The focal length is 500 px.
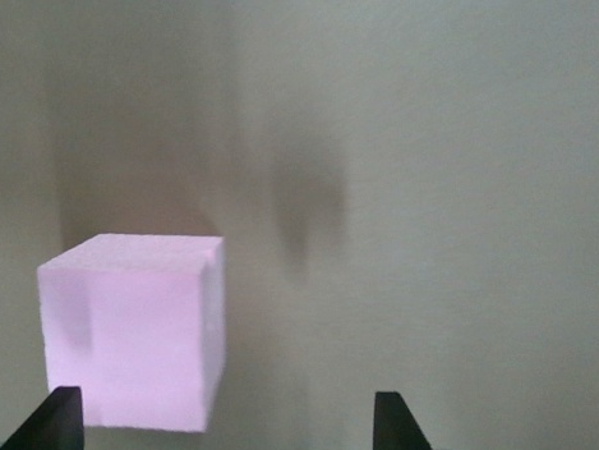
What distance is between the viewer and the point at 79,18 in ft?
0.678

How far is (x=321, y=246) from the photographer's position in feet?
0.743

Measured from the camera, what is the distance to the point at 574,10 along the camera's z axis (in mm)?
212

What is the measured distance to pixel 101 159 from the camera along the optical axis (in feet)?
0.713

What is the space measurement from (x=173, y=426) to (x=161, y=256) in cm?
6.1

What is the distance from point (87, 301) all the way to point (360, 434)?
148 millimetres

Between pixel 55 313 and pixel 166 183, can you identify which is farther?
pixel 166 183

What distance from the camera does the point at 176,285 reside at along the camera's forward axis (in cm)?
16.1

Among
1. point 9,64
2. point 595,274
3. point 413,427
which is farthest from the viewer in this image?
point 595,274

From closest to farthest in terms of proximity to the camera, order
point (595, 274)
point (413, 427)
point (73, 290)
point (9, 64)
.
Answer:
point (413, 427)
point (73, 290)
point (9, 64)
point (595, 274)

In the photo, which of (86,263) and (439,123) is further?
(439,123)

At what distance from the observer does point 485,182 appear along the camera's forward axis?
0.223 meters

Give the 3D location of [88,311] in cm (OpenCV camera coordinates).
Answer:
(-7.1, 2.9, 16.1)

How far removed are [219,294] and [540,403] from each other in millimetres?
160

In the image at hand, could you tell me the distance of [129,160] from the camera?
0.218 m

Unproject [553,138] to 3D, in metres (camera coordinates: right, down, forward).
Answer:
(0.109, -0.037, 0.221)

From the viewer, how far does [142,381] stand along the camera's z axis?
0.544ft

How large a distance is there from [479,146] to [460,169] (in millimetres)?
12

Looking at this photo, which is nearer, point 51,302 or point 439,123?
point 51,302

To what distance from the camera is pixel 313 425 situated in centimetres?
23.8

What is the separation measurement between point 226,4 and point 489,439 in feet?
0.764

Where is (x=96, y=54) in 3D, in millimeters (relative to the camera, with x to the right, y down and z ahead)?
(-89, -74, 209)

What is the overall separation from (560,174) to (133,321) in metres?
0.188
